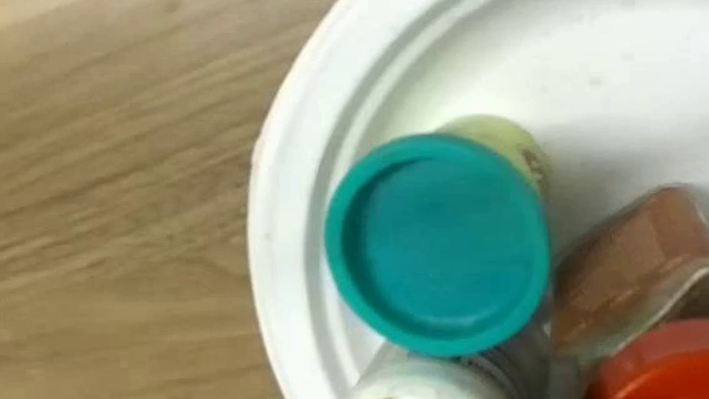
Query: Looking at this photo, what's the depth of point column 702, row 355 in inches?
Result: approx. 5 inches
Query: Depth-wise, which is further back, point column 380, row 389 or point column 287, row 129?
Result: point column 287, row 129
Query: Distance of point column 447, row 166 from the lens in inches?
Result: approx. 8 inches
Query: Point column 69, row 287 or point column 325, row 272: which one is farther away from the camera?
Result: point column 69, row 287
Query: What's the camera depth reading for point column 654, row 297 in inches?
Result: approx. 7 inches
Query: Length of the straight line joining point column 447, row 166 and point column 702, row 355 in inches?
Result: approx. 3 inches
